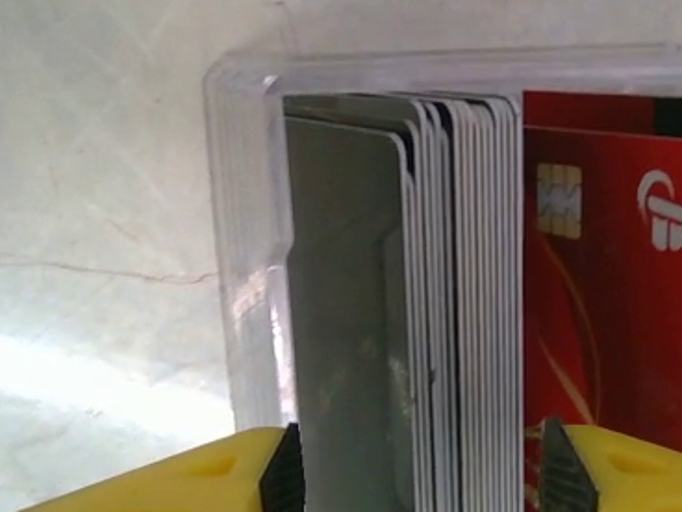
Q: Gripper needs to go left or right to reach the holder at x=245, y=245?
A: left
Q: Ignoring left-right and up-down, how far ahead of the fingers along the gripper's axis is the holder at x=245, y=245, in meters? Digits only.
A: 0.062
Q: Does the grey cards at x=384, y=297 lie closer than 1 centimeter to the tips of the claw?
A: no
